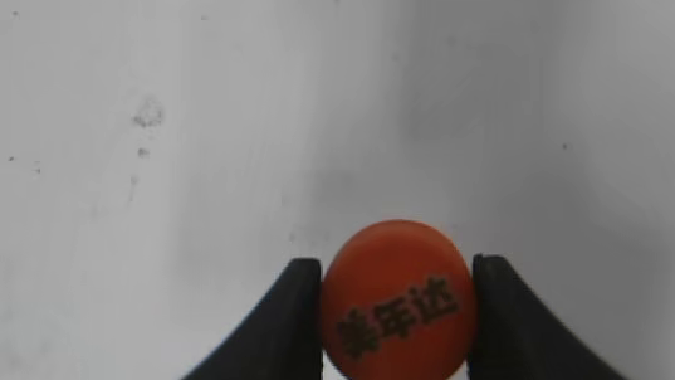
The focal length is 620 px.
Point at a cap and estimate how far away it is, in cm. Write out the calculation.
Location: (396, 326)
Opposite edges: (321, 308), (475, 308)
Size in the image = 475 − 321 = 154 px
Actual size ≈ 2.7 cm
Distance = focal length × actual size ÷ size in the image = 620 × 2.7 ÷ 154 = 10.9 cm
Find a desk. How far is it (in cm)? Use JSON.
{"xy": [190, 49], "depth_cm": 16.0}
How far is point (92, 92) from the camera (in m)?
0.16
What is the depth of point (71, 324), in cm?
16.3
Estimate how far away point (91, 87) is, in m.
0.16
